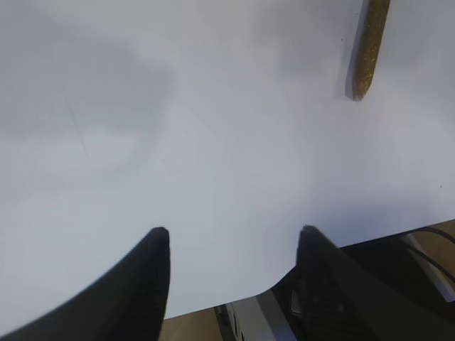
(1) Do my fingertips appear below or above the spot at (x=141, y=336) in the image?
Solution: above
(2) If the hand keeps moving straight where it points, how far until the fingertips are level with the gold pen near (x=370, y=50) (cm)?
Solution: approximately 17.1 centimetres
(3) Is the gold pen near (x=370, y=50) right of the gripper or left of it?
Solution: right
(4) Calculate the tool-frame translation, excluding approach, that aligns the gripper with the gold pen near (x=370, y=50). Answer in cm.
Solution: right 10.2 centimetres, up 5.4 centimetres
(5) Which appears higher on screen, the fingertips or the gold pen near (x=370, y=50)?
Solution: the gold pen near (x=370, y=50)
